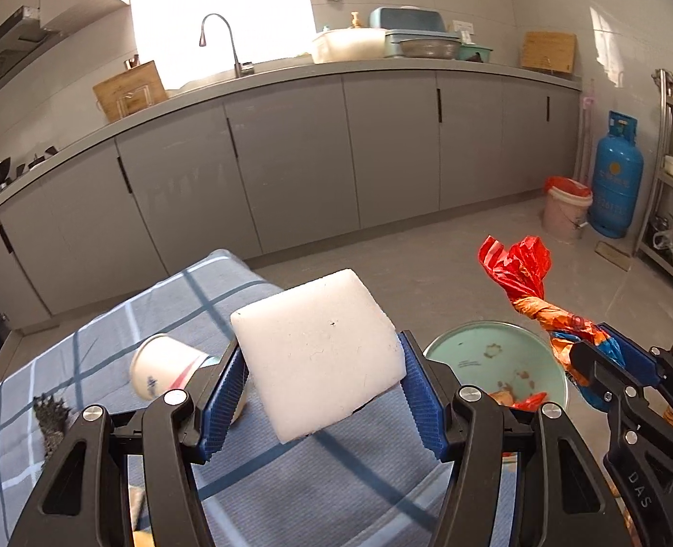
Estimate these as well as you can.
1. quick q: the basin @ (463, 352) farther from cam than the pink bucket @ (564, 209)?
no
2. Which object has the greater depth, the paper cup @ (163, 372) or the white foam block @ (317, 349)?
the paper cup
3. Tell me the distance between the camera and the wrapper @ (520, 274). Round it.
8 inches
